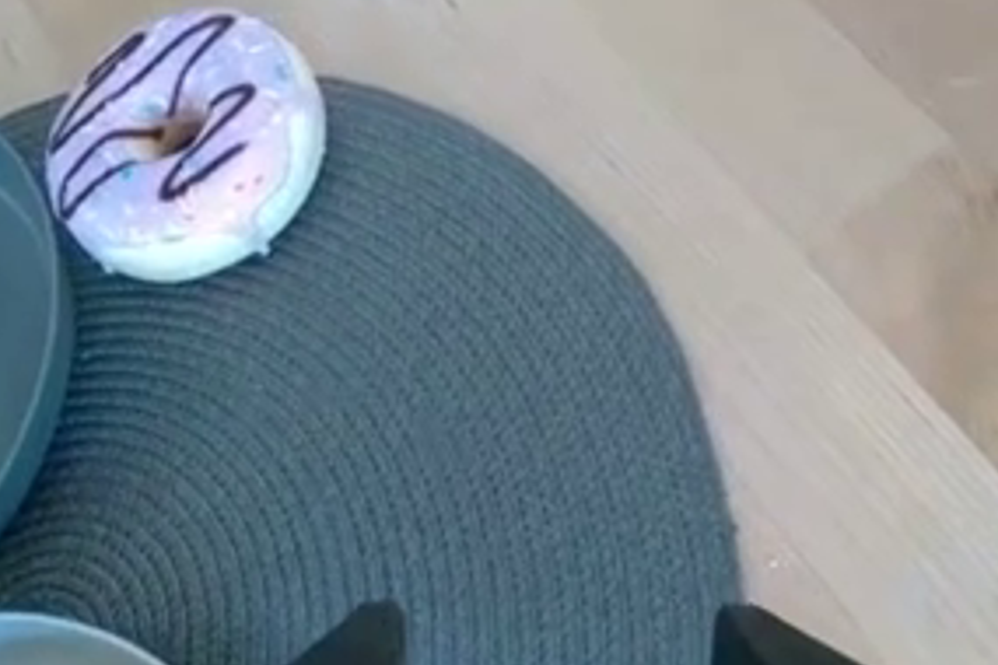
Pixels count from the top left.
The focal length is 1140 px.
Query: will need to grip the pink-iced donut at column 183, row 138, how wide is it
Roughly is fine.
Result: That'd be about 3 inches.
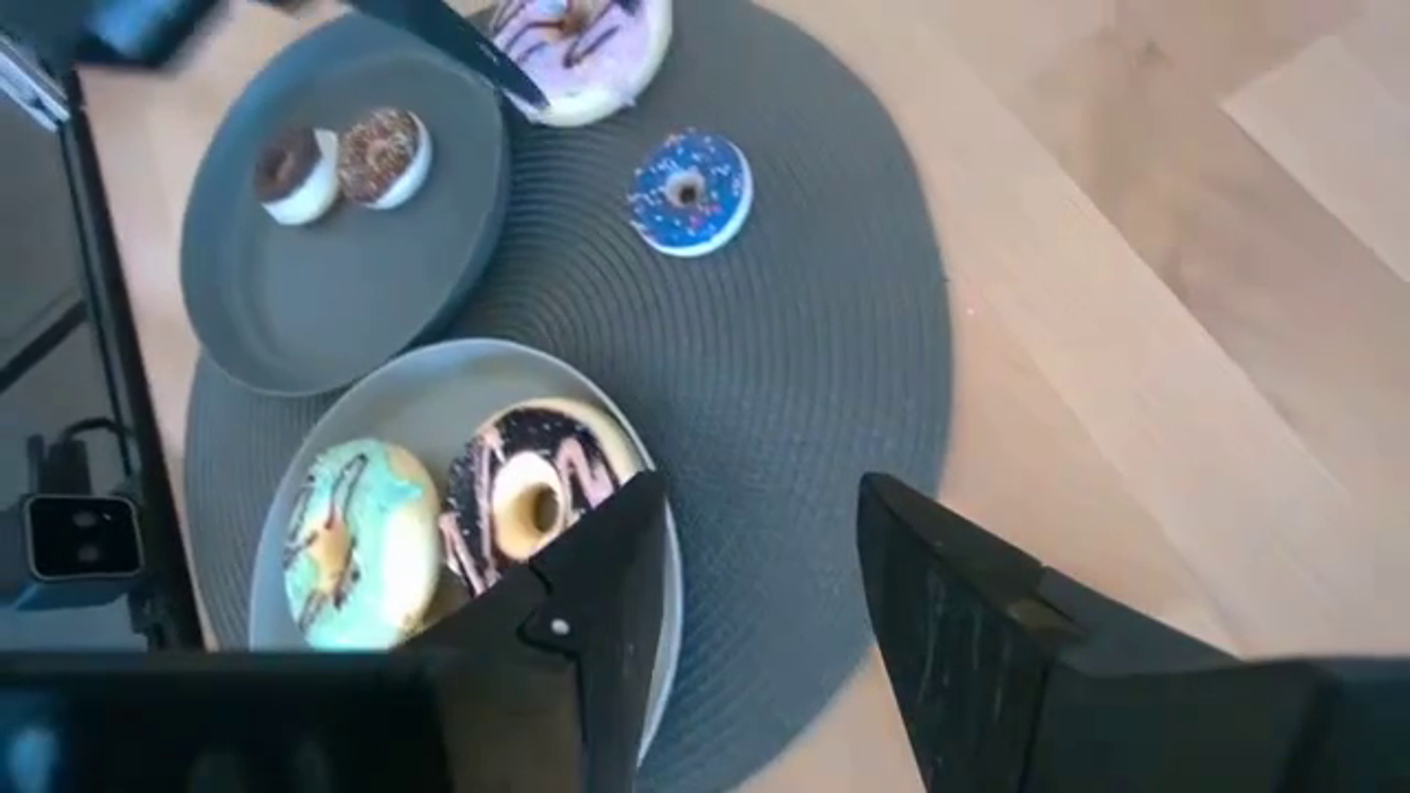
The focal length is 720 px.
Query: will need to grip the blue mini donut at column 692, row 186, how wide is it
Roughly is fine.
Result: That'd be about 2 inches.
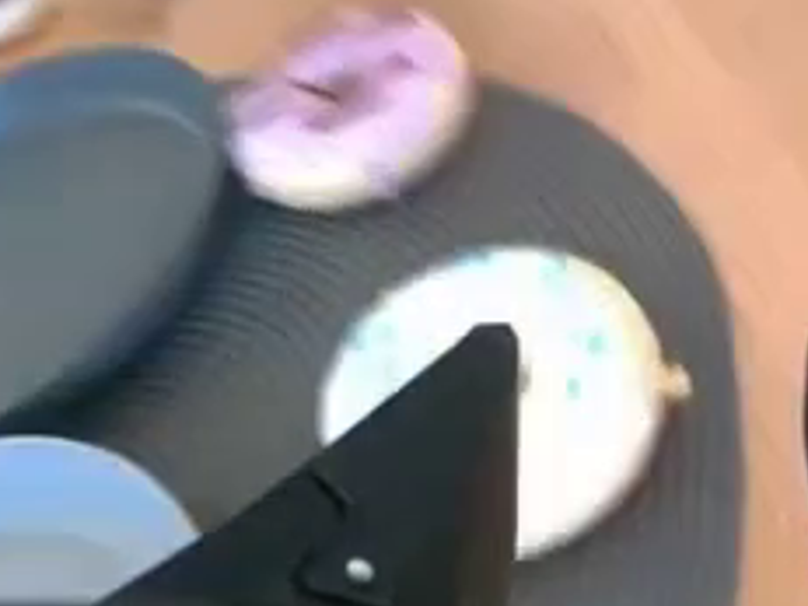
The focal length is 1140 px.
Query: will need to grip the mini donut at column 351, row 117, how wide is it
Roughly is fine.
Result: That'd be about 3 inches.
